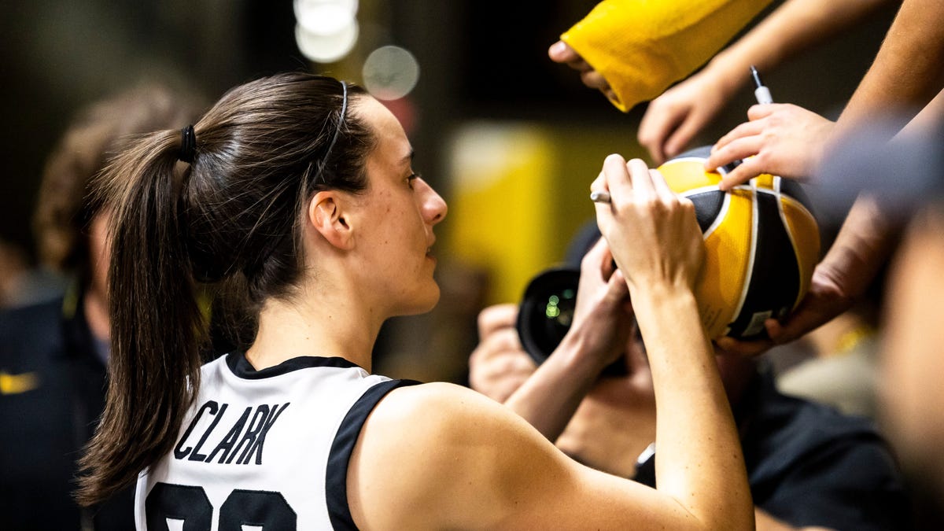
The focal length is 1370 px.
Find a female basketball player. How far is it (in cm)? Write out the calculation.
Location: (320, 319)
Edges: (112, 267), (735, 447)
Size in pixels = sqrt((735 - 112)^2 + (447 - 267)^2) = 648 px
True size ≈ 69.7 cm
Depth = focal length * true size / size in pixels = 1370 * 69.7 / 648 = 147.4 cm
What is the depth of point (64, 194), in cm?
216.9
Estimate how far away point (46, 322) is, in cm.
210.7
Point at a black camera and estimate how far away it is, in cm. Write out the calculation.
Location: (552, 315)
Edges: (536, 276), (601, 375)
Size in pixels = sqrt((601 - 536)^2 + (375 - 276)^2) = 118 px
True size ≈ 15.7 cm
Depth = focal length * true size / size in pixels = 1370 * 15.7 / 118 = 182.3 cm
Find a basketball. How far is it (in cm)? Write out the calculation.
Location: (746, 245)
Edges: (709, 147), (765, 333)
Size in pixels = sqrt((765 - 709)^2 + (333 - 147)^2) = 194 px
True size ≈ 21.3 cm
Depth = focal length * true size / size in pixels = 1370 * 21.3 / 194 = 150.4 cm
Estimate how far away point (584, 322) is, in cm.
167.9
